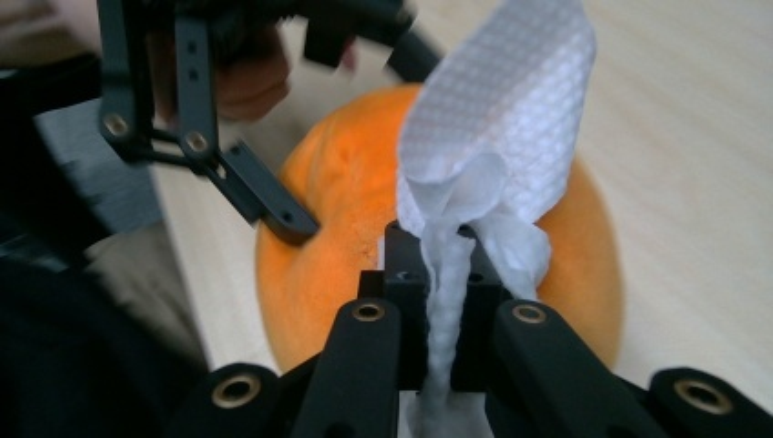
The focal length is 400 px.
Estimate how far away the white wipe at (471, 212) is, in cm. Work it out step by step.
Physical size ≈ 3.4 cm
Endpoints: (397, 197), (533, 225)
Size in the image = √((533 − 397)² + (225 − 197)²) = 139 px
Depth = focal length × physical size ÷ size in the image = 400 × 3.4 ÷ 139 = 9.8 cm
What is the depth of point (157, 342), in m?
0.288
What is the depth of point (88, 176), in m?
1.191
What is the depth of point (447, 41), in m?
0.286
